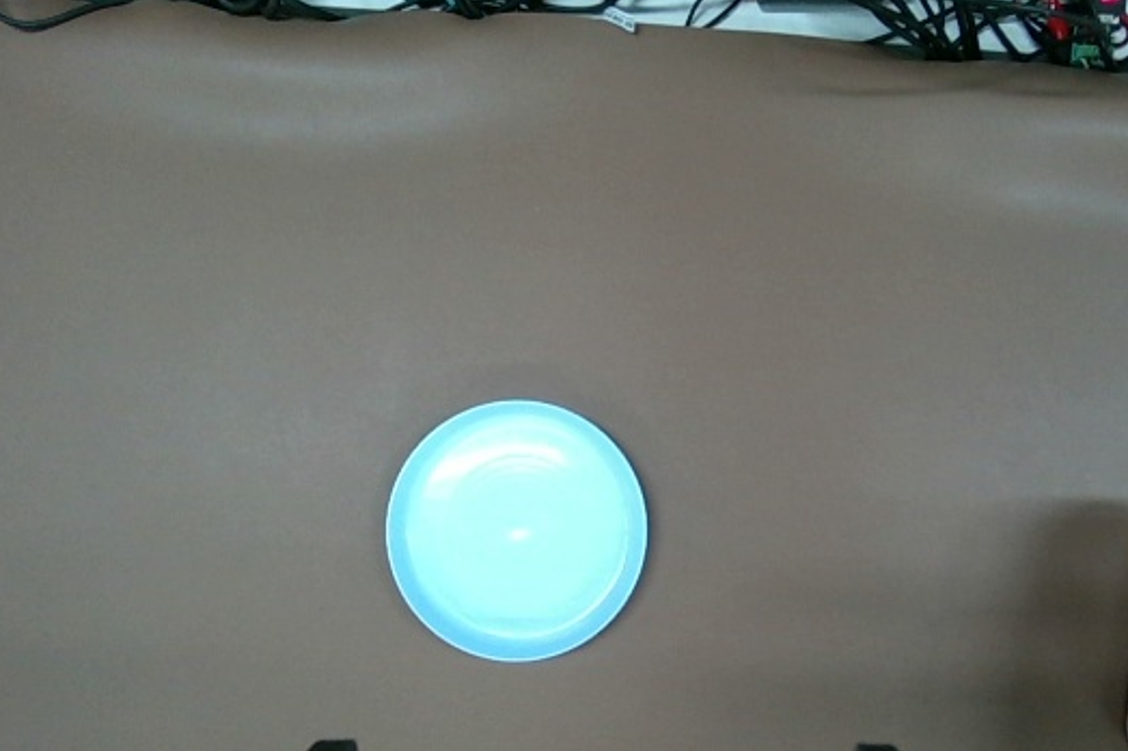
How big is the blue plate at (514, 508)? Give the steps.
Real size ~ 18.5 cm
Opposite edges: (516, 402), (516, 661)
Size in pixels = 661 - 402 = 259 px
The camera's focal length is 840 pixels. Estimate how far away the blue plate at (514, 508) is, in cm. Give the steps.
Depth = focal length * real size / size in pixels = 840 * 18.5 / 259 = 60.0 cm
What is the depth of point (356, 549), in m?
0.610
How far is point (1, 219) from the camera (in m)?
0.615
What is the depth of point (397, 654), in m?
0.608
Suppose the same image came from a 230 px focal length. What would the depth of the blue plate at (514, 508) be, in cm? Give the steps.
Depth = focal length * real size / size in pixels = 230 * 18.5 / 259 = 16.4 cm
